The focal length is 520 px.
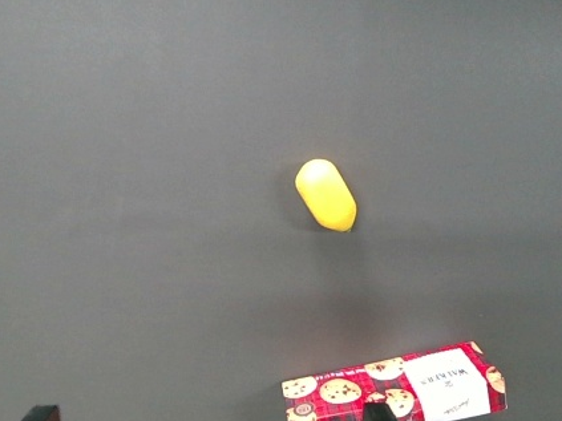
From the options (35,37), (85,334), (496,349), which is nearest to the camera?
(35,37)

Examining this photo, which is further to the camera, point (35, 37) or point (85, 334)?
point (85, 334)

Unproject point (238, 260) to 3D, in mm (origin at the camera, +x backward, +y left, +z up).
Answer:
(-594, 50, -59)

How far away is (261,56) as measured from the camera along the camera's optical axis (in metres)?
0.556

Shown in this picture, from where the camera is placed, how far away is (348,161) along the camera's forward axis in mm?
585

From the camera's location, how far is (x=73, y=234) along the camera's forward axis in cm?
57.2

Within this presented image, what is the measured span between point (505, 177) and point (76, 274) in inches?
19.78

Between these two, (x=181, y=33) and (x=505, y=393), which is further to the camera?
(x=505, y=393)

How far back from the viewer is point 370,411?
0.133 metres

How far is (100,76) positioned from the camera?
1.792ft

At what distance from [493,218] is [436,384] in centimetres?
20.0

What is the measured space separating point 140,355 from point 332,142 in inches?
13.27

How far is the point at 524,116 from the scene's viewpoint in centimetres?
59.1

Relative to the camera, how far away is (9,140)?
21.67 inches

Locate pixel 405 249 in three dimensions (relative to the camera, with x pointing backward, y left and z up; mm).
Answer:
(-606, -143, -45)

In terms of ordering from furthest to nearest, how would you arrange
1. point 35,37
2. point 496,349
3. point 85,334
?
point 496,349, point 85,334, point 35,37

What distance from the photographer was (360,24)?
0.559m

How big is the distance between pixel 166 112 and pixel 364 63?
0.718 ft

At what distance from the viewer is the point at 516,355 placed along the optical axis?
0.637 m

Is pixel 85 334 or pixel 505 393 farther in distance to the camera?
pixel 505 393

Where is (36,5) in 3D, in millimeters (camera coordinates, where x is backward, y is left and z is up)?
(-529, 254, 213)

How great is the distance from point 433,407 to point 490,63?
373 millimetres

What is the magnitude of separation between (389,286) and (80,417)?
0.417 metres
